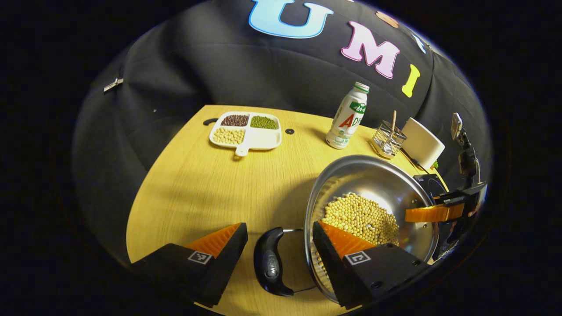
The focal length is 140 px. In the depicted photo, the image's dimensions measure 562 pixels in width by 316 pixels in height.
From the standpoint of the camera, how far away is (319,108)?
53.8 cm

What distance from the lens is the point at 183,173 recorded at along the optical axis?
0.199 meters

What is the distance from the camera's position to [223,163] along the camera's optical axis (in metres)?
0.238

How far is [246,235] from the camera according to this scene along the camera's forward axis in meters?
0.129

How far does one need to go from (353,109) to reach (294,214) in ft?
0.916

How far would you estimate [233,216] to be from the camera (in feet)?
0.554

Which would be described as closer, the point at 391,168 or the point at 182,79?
the point at 391,168

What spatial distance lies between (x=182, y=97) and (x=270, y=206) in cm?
52.0

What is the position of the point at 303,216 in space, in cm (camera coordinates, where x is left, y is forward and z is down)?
(-3.4, 19.1, 9.4)

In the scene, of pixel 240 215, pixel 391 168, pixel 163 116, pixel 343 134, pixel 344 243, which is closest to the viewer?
pixel 344 243

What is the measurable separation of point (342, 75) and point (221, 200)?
2.032ft

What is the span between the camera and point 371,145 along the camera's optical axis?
1.360 feet

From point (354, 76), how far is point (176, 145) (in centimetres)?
68.4

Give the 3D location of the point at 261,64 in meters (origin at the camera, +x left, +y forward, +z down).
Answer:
(0.066, 0.373, -0.377)

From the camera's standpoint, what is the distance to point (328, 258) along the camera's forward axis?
7.9 centimetres

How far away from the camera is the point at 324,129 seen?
43.1 centimetres

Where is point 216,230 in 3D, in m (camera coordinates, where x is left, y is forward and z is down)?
(0.083, 0.147, 0.102)

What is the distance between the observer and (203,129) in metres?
0.306

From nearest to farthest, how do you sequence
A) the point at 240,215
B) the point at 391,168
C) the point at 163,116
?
the point at 240,215, the point at 391,168, the point at 163,116

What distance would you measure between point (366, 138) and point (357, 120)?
218 millimetres

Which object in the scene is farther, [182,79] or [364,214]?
[182,79]

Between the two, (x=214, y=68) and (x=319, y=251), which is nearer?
(x=319, y=251)

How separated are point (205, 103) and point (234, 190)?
0.424 m
